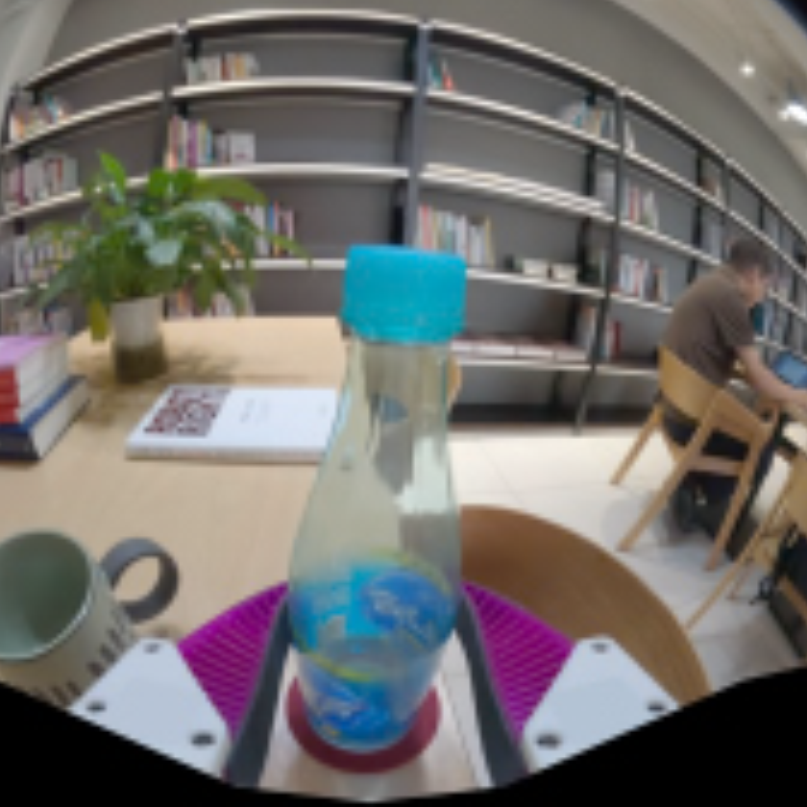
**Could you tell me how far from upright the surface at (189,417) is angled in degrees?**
89°

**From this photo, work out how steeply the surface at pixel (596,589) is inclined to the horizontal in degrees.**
70°

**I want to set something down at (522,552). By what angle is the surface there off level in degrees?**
73°

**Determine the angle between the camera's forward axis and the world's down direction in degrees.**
66°

